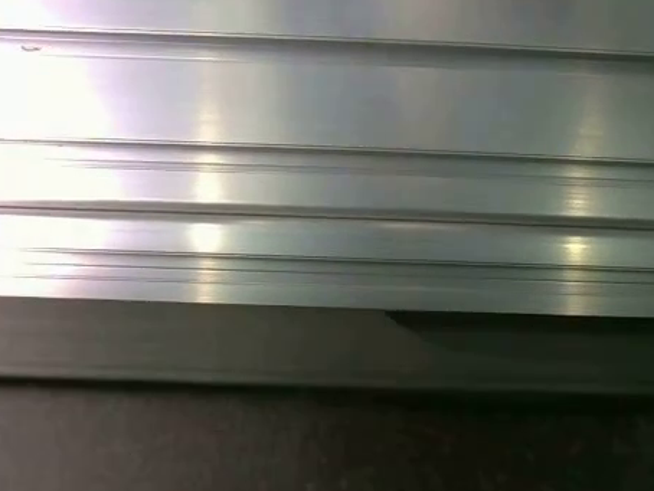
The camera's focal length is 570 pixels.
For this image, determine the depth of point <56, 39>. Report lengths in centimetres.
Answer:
Close to 22.1 cm.
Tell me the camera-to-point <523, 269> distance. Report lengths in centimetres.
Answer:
Somewhere near 20.9 cm.
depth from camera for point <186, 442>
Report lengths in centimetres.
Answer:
Maybe 16.5 cm.
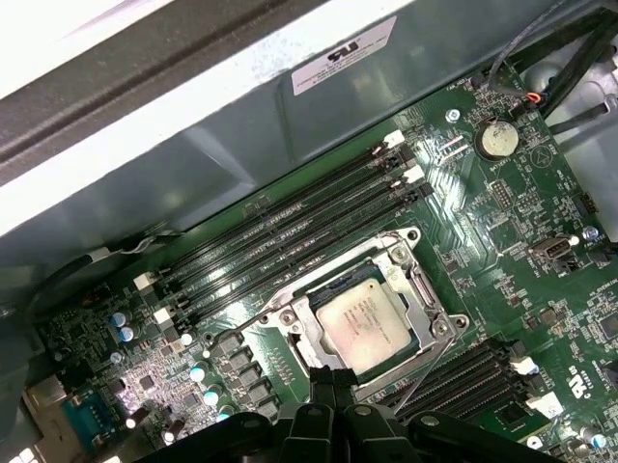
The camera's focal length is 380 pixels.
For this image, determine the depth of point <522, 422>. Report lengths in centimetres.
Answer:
Close to 18.8 cm.
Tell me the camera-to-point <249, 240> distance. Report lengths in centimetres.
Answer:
Somewhere near 20.9 cm.
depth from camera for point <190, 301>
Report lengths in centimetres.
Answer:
Maybe 20.8 cm.
